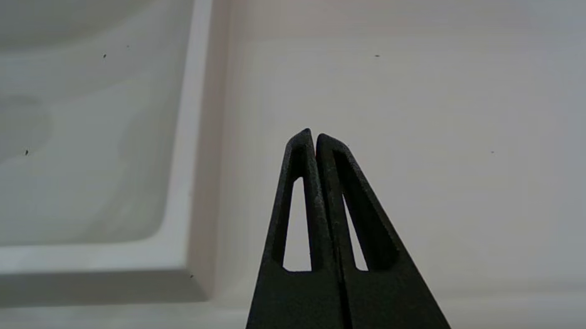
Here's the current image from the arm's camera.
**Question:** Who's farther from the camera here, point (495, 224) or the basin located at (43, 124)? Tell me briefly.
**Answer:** The basin located at (43, 124), I'd say.

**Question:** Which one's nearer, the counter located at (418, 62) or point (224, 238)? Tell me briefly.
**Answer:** Point (224, 238) is in front.

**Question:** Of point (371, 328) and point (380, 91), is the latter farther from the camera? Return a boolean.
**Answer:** True

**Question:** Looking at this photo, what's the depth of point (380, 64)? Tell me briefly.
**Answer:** Maybe 34.9 centimetres.

